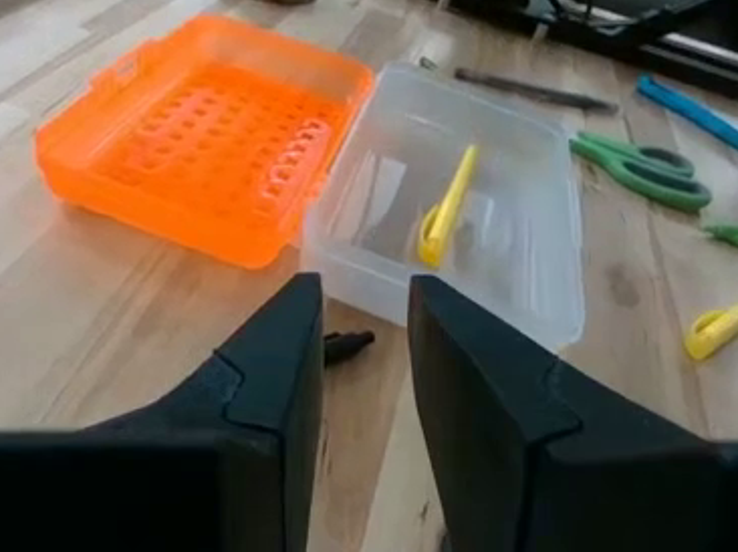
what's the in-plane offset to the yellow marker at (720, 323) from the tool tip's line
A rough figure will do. 21 cm to the right, 13 cm down
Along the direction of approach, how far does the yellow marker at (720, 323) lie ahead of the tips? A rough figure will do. 21 cm
